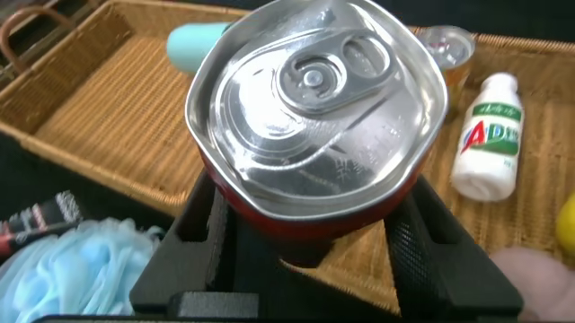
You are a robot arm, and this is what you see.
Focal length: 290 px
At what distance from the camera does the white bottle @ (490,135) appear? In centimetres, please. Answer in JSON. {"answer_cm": 27.0}
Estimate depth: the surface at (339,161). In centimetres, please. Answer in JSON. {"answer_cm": 8.0}
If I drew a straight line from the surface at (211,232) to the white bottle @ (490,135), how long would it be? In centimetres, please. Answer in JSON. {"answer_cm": 28.3}
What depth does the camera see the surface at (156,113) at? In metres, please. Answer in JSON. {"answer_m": 0.442}
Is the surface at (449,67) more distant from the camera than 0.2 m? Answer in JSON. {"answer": true}
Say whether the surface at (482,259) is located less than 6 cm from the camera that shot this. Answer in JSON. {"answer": false}
